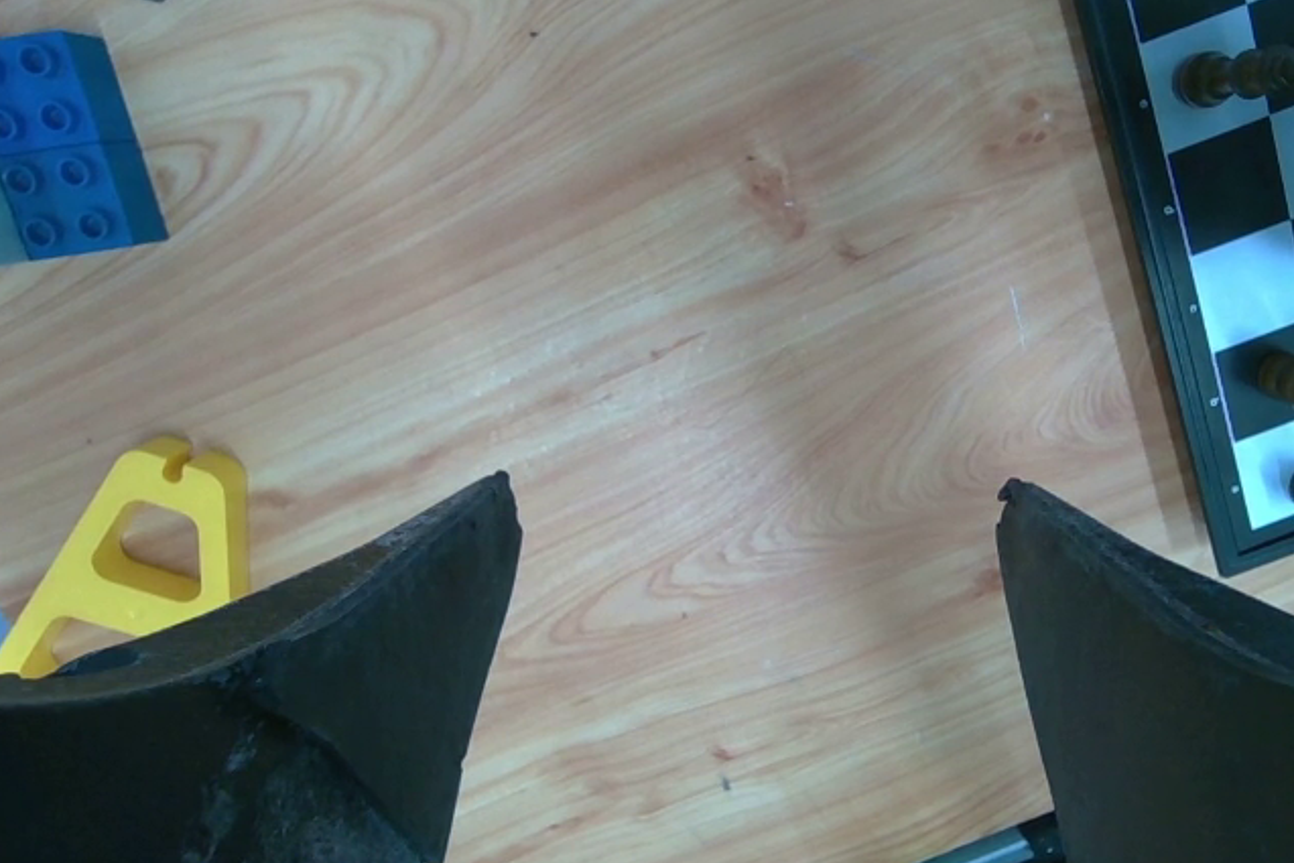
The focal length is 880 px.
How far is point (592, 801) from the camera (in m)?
0.360
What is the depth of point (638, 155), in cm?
29.4
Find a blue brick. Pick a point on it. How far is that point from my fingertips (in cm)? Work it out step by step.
Where the fingertips would meet: at (756, 497), depth ≈ 14.9 cm
Blue brick: at (41, 82), depth ≈ 25.8 cm
Forward = object depth - fingertip depth = 25.8 - 14.9 = 10.9 cm
Right of the fingertips ≈ -21.4 cm
Down from the fingertips ≈ -11.0 cm
Total distance = √(forward² + right² + down²) = √(10.9² + (-21.4)² + (-11.0)²) = 26.4 cm
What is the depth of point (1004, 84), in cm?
29.5
